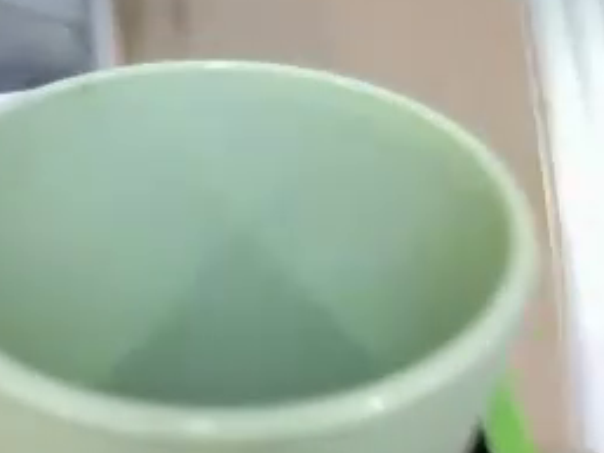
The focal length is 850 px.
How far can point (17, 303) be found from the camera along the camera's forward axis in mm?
129

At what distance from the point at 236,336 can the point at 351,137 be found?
0.148ft

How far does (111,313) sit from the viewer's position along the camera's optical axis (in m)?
0.147

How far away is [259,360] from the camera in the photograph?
6.27 inches

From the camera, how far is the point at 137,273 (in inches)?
5.80

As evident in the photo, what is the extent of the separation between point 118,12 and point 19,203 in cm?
26.6

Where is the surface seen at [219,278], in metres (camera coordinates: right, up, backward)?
(-0.015, -0.009, -0.153)

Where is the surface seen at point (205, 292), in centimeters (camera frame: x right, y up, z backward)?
(-1.7, -1.2, -15.4)

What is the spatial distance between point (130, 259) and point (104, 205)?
0.012 metres

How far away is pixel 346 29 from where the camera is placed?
38.9cm

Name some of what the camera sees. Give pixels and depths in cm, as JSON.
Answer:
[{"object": "cup", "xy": [207, 327], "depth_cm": 15.6}]

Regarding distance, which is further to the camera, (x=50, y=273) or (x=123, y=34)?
(x=123, y=34)

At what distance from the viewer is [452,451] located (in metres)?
0.102

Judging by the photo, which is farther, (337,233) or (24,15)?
(24,15)

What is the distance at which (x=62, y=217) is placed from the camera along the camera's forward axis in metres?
0.134

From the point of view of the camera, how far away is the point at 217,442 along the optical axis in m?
0.080

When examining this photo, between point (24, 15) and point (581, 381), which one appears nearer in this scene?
point (24, 15)
